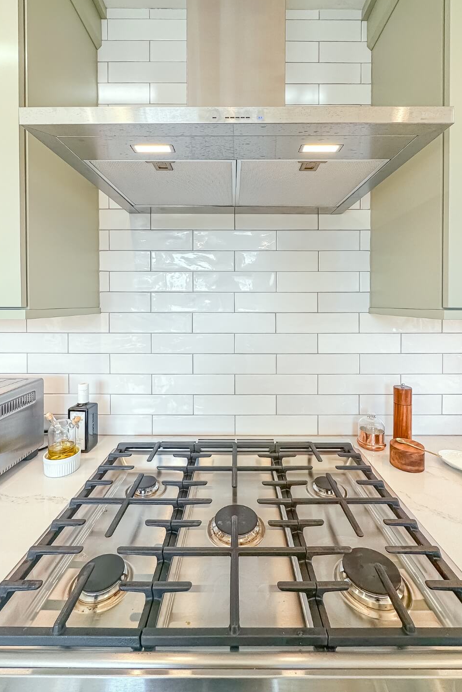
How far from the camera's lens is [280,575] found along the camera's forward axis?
77 centimetres

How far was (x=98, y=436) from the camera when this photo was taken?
4.52 feet

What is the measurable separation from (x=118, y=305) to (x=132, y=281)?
0.10 metres

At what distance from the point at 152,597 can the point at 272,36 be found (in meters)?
1.36

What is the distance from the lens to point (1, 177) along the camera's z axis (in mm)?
899

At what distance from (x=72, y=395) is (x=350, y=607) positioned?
3.67 ft

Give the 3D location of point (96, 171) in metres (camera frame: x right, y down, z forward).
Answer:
(-0.34, -0.44, 0.94)

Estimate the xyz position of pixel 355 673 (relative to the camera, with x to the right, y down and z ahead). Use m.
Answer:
(0.19, 0.49, 0.56)

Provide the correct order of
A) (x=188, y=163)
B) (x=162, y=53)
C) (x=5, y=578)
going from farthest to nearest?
(x=162, y=53) > (x=188, y=163) > (x=5, y=578)

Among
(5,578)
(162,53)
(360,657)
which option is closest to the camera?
(360,657)

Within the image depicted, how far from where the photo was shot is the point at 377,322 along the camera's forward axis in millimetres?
1382

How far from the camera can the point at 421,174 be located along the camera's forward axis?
102 centimetres

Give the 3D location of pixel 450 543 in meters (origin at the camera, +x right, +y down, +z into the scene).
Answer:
(0.48, 0.44, 0.83)

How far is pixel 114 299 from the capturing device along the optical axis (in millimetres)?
1374

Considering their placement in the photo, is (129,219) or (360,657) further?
(129,219)

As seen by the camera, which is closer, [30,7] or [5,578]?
[5,578]

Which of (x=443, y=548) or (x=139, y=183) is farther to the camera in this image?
(x=139, y=183)

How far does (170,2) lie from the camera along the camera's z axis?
50.2 inches

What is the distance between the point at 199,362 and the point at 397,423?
2.39 feet

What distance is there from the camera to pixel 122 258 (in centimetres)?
137

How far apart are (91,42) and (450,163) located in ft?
3.98

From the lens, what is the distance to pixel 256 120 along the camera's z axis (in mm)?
714

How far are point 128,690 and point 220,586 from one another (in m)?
0.23
